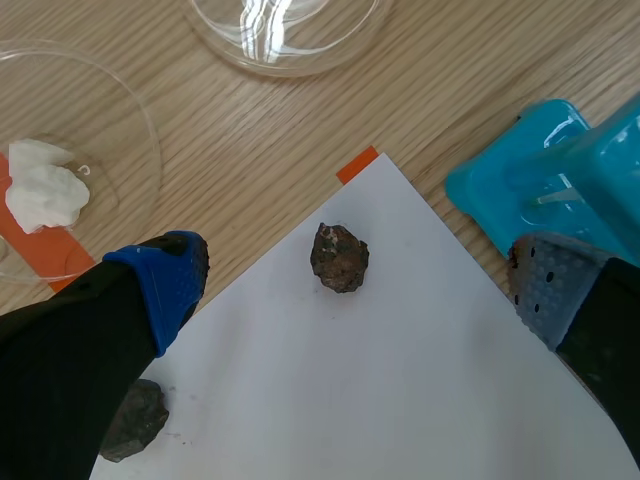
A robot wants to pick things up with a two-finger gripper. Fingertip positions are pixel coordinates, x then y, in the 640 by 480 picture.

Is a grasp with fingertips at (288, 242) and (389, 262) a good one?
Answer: Yes

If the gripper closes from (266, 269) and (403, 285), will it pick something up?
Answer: Yes

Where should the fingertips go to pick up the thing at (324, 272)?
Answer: [[328, 316], [345, 199]]

